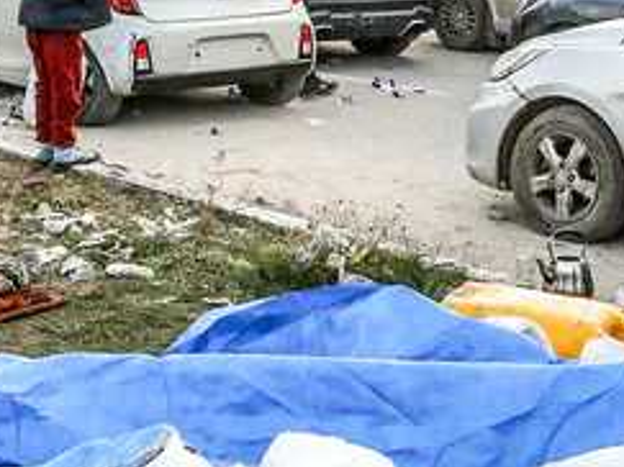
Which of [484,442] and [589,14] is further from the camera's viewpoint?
[589,14]

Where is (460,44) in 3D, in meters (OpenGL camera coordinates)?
(1.37, 1.75, -14.68)

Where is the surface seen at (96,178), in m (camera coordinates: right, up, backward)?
(-1.23, 0.31, -8.96)

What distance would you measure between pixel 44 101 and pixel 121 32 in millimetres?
1216

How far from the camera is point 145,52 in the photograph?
10290 mm

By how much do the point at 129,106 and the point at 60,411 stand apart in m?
7.78

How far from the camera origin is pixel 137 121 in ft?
36.1

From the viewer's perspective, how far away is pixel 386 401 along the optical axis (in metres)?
4.01

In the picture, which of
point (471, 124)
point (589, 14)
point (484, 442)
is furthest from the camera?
point (589, 14)

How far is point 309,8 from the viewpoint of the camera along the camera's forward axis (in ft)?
42.5

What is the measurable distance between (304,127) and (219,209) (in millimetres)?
2878

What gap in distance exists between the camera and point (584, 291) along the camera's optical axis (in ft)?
22.0

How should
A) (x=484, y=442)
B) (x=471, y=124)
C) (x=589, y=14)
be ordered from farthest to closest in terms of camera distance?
(x=589, y=14) → (x=471, y=124) → (x=484, y=442)

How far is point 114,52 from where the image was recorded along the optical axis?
1032 centimetres

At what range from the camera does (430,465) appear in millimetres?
3808

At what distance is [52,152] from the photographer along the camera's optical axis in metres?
9.21

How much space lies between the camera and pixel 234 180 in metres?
9.28

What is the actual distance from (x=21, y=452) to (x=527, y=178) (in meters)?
4.75

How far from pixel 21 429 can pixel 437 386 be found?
40.7 inches

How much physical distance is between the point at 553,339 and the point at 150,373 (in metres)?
1.87

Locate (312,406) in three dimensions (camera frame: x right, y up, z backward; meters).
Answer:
(0.00, -0.44, -4.02)
